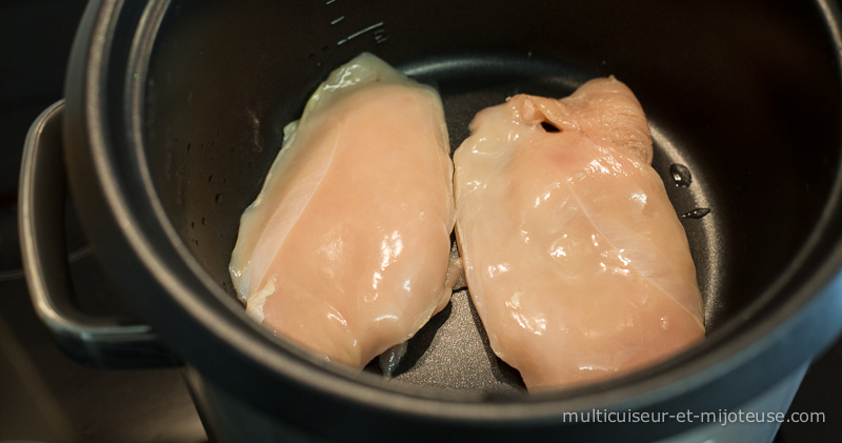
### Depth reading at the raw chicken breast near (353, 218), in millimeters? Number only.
440

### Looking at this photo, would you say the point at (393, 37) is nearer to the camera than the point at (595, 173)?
no

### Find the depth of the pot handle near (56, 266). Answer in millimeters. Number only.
340

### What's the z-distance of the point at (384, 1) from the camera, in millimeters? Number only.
514

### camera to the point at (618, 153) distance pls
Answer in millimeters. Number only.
465

